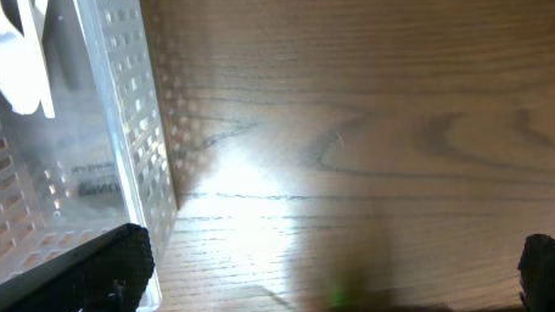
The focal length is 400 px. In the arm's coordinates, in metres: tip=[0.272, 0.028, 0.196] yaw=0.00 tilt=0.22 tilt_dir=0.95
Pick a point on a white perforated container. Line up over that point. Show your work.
White perforated container: at (61, 177)
Where the gripper would land: (296, 93)
Gap right in the image: about -0.177 m
Gap up in the image: about -0.061 m
Image right, in the arm's axes = (cos(yaw), sin(yaw)) = (cos(0.00), sin(0.00)) = (1.000, 0.000)
Image up, in the arm's axes = (-sin(yaw), cos(yaw)) = (0.000, 1.000)
Move = gap right * image right + gap up * image up = -0.177 * (1.000, 0.000) + (-0.061) * (0.000, 1.000) = (-0.177, -0.061) m
Target = tip + move = (0.272, 0.028) + (-0.177, -0.061) = (0.095, -0.033) m
Distance to move = sqrt((-0.177)^2 + (-0.061)^2) = 0.187 m
Lined up to begin with (within 0.02 m)? 0.187 >= 0.02, so no
